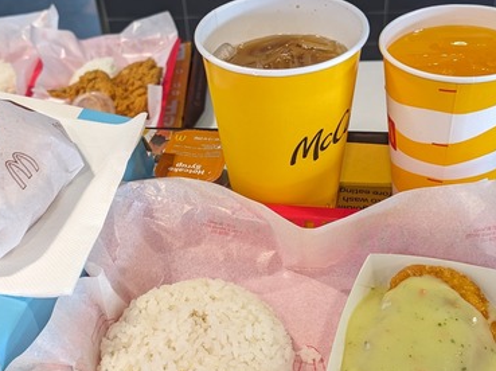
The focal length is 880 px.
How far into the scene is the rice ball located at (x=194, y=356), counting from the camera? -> Approx. 444 mm
